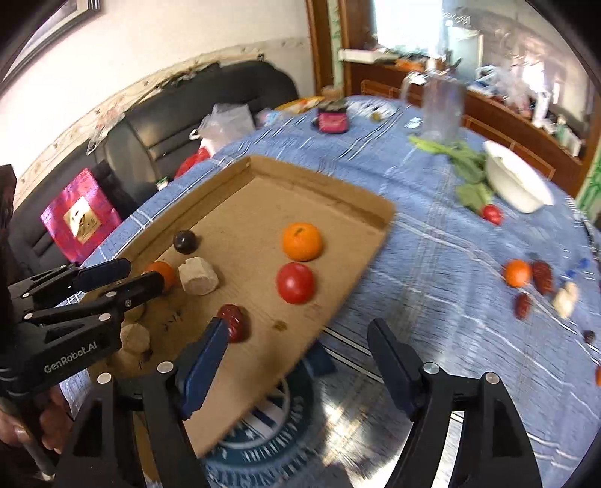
### dist the spot at pixel (446, 386) to the spot at pixel (276, 210)?
A) 6.1 centimetres
B) 23.6 centimetres
C) 12.0 centimetres
B

### What depth does the camera see the spot at pixel (315, 289) at?
A) 19.5 centimetres
B) 13.0 centimetres
A

### depth of the spot at pixel (323, 452)
A) 7.3 centimetres
B) 2.8 centimetres
C) 4.5 centimetres
D) 11.7 centimetres
D

### Tell me if the spot at pixel (405, 135) is farther away than the spot at pixel (276, 210).
A) No
B) Yes
B

### Work out how far the spot at pixel (405, 135) is from the spot at pixel (315, 289).
A) 37.0 centimetres
B) 73.2 centimetres
A

### Please tell me the depth of the spot at pixel (446, 386) as seen from the camera.
A) 5.6 centimetres
B) 2.7 centimetres
A

### Between the spot at pixel (357, 443) and the spot at pixel (137, 96), which is nearer the lens?
A) the spot at pixel (357, 443)
B) the spot at pixel (137, 96)
A

